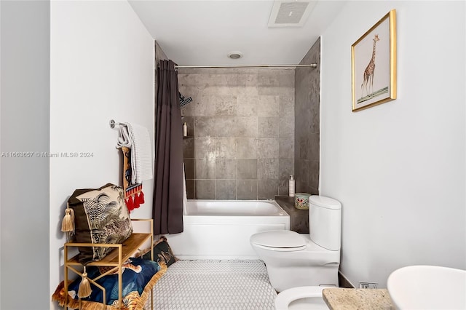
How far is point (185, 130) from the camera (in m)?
3.175
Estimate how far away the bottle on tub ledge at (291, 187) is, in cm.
310.2
